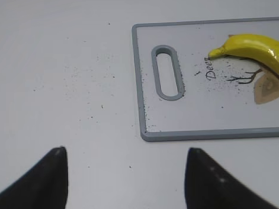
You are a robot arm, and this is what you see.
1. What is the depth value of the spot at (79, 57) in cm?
About 46.0 centimeters
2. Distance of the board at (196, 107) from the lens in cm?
About 39.9 centimeters
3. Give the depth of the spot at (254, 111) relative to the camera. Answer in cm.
About 39.6 centimeters
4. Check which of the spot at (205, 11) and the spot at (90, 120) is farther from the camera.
The spot at (205, 11)
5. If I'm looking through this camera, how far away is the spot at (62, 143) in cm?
About 37.0 centimeters
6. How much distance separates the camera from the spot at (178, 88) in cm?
About 41.7 centimeters
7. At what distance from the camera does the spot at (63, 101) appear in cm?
About 40.8 centimeters
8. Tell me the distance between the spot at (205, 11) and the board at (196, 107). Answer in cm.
About 22.2 centimeters
